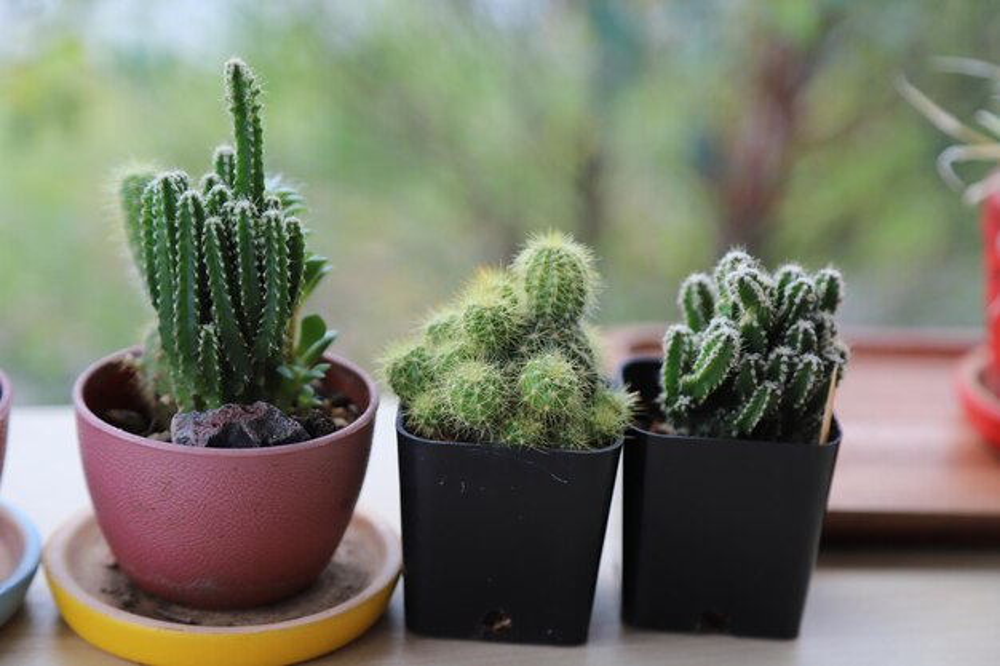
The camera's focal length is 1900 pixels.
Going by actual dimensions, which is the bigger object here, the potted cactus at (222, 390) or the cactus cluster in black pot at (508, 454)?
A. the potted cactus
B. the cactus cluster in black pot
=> A
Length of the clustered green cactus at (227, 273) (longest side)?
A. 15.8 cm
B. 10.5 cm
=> B
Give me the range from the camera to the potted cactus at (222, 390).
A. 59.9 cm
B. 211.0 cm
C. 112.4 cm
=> A
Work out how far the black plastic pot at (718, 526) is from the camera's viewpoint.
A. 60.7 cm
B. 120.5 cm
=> A
